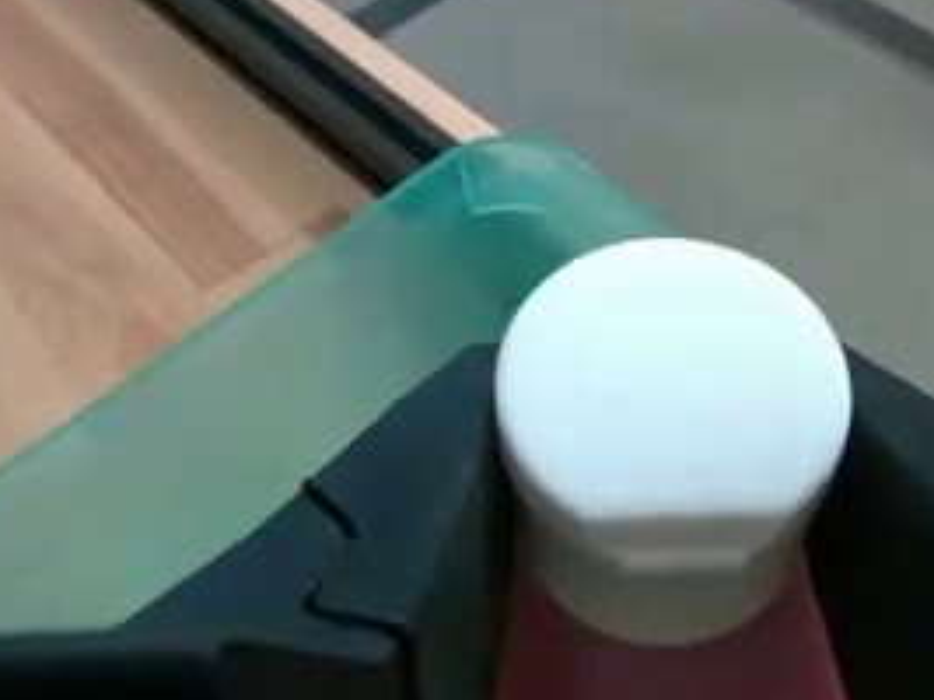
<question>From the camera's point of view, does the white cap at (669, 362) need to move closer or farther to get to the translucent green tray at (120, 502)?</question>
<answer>farther</answer>
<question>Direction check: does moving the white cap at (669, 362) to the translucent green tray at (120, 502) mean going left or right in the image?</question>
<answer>left</answer>
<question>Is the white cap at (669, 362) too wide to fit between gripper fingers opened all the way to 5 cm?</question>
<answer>No</answer>
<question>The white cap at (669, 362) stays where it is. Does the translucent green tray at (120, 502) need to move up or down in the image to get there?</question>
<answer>up</answer>
